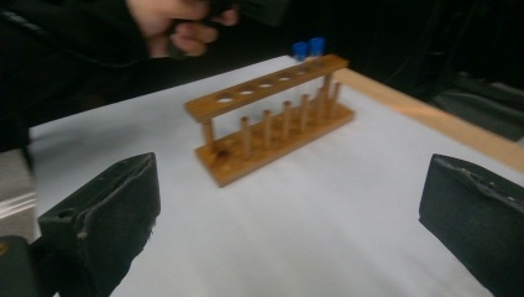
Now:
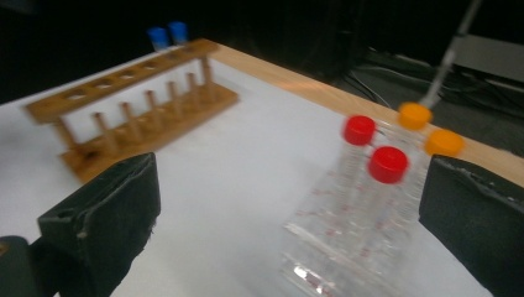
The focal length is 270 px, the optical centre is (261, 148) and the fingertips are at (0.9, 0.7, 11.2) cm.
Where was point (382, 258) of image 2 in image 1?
out of view
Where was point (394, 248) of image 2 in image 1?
out of view
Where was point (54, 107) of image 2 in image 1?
[208, 107]
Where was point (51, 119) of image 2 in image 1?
[204, 119]
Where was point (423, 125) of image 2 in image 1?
out of view
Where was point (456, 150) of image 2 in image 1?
out of view
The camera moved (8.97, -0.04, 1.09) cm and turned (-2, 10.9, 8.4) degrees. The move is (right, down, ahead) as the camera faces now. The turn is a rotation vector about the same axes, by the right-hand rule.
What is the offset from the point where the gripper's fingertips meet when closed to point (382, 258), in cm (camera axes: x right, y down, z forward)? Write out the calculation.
Same point in image 1: out of view, so can't triangulate
Estimated depth ≈ 16.7 cm
Right of the camera ≈ 7.6 cm
Down from the camera ≈ 6.9 cm
From the fingertips = (right, down, depth) - fingertips = (7.6, 6.9, 16.7) - (0.9, 0.7, 11.2) = (6.7, 6.2, 5.5) cm
Between the fingers? no
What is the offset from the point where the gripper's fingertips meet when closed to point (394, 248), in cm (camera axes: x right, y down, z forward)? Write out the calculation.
Same point in image 1: out of view, so can't triangulate
Estimated depth ≈ 17.1 cm
Right of the camera = (x - centre x) * depth / focal length = (394 - 261) * 17.1 / 270 = 8.4 cm
Down from the camera = (y - centre y) * depth / focal length = (248 - 148) * 17.1 / 270 = 6.3 cm
From the fingertips = (right, down, depth) - fingertips = (8.4, 6.3, 17.1) - (0.9, 0.7, 11.2) = (7.5, 5.6, 5.9) cm
Between the fingers? no
